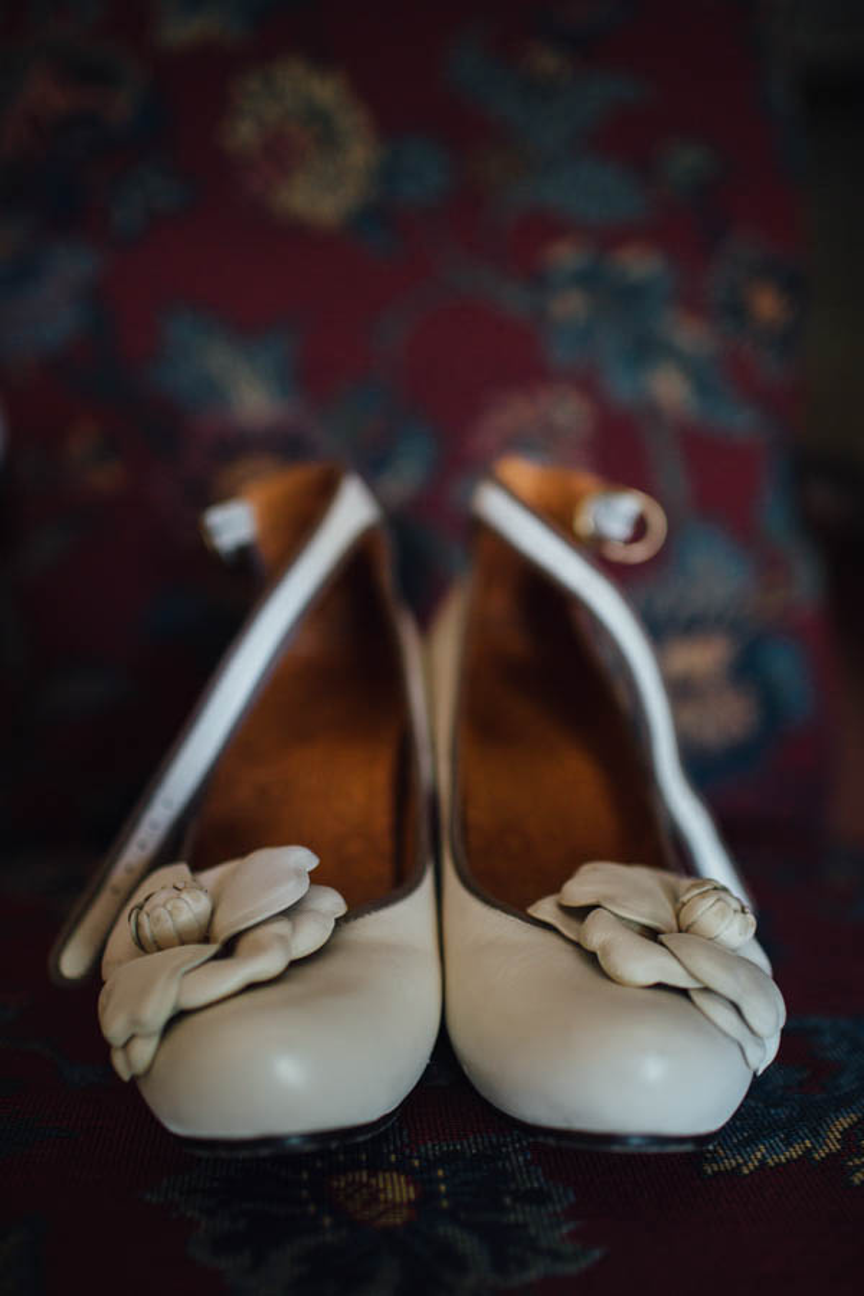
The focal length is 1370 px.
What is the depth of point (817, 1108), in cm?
28.4
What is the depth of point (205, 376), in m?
0.455
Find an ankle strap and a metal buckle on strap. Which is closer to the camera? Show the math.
Ankle strap: at (210, 717), depth ~ 33.4 cm
Metal buckle on strap: at (621, 524), depth ~ 38.0 cm
Comparison: 33.4 < 38.0
Closer: ankle strap
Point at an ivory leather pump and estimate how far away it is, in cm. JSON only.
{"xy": [585, 838], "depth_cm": 35.4}
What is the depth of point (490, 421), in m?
0.461
